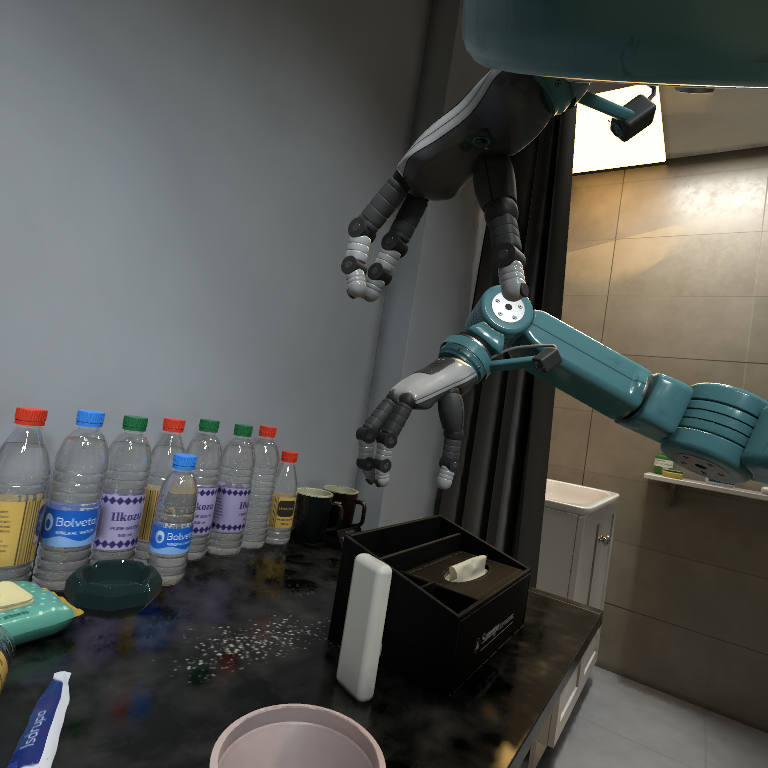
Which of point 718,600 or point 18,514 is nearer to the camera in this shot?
point 18,514

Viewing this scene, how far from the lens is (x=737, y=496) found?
2113 mm

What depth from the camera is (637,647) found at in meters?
2.238

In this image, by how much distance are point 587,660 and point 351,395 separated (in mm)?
1585

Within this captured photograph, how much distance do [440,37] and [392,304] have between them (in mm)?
748

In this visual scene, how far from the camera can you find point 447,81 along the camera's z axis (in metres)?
1.304

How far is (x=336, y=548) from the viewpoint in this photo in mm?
993

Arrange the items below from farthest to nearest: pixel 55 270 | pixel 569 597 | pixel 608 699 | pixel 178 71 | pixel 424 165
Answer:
pixel 608 699 > pixel 569 597 > pixel 178 71 > pixel 55 270 > pixel 424 165

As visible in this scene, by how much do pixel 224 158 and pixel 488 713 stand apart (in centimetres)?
91.1

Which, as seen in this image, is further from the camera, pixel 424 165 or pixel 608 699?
pixel 608 699

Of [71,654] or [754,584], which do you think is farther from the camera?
[754,584]

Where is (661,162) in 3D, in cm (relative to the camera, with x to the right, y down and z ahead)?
(139.2, -111.1, 244.7)

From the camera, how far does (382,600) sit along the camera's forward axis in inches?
19.51

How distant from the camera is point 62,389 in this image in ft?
2.241

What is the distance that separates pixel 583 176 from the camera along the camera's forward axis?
264.7 centimetres

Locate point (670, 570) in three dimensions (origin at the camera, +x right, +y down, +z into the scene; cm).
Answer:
(129.7, 84.4, 220.8)

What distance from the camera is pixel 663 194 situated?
2.423 metres

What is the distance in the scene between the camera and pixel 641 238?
245.1 cm

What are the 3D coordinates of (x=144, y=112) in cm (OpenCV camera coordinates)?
(-36.2, -41.1, 73.8)

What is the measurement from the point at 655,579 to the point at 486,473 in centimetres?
137.6

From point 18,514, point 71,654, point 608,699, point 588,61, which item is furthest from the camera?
point 608,699

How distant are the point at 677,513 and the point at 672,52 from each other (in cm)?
259.6

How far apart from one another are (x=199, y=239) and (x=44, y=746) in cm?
70.4
